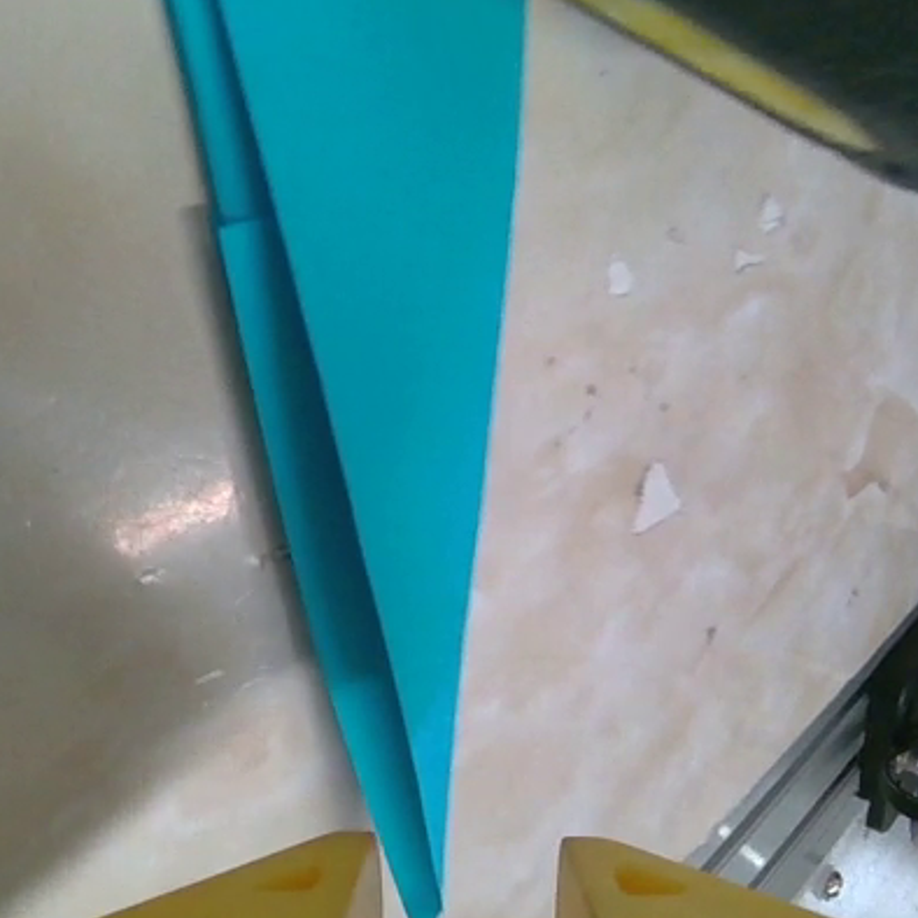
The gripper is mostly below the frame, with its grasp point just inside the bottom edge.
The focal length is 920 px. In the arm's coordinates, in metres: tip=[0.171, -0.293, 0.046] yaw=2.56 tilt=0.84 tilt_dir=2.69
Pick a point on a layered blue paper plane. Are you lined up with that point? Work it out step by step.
Layered blue paper plane: pixel (355, 106)
Spot straight below the gripper: (272, 756)
Gap right in the picture ≈ 0.013 m
Gap up in the picture ≈ 0.075 m
Picture right, in the arm's axes = (cos(yaw), sin(yaw)) = (cos(2.56), sin(2.56)) = (-0.836, 0.549)
Picture up, in the arm's axes = (-sin(yaw), cos(yaw)) = (-0.549, -0.836)
Move = gap right × picture right + gap up × picture up = 0.013 × (-0.836, 0.549) + 0.075 × (-0.549, -0.836) = (-0.052, -0.056) m
New position = tip + move = (0.171, -0.293) + (-0.052, -0.056) = (0.119, -0.349) m
Length of the move = √((-0.052)² + (-0.056)²) = 0.076 m
Lined up (within 0.02 m)? 0.076 ≥ 0.02, so no
